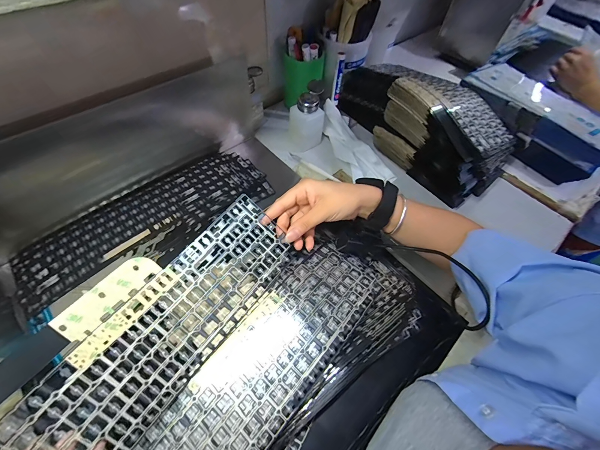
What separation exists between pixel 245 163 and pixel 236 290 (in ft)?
0.960

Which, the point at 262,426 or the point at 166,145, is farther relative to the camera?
the point at 166,145

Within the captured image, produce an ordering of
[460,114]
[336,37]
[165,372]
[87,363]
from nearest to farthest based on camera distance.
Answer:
[87,363] → [165,372] → [460,114] → [336,37]

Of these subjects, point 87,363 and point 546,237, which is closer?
point 87,363

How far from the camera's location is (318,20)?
0.555 meters

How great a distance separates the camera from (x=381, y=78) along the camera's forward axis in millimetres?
524

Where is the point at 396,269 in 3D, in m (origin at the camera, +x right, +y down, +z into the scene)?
(0.158, 0.073, 0.427)

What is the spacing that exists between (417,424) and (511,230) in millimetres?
443

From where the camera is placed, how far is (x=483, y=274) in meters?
0.303

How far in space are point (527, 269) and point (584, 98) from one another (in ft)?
2.683

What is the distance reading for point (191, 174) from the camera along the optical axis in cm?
48.8

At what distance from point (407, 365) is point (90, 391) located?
14.15 inches

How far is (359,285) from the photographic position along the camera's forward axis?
1.146 ft

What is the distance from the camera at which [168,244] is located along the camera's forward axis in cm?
40.2

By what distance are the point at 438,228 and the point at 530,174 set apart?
0.358 m

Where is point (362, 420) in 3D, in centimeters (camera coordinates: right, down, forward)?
(7.6, 23.8, 31.9)

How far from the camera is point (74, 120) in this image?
1.223 feet

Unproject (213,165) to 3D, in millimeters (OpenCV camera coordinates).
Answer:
(-166, -114, 503)

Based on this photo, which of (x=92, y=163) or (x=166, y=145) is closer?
(x=92, y=163)

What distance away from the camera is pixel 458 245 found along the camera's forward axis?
0.357m

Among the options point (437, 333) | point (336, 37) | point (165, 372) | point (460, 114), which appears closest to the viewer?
point (165, 372)

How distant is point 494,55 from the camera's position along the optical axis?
790 millimetres

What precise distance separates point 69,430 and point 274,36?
2.143 ft
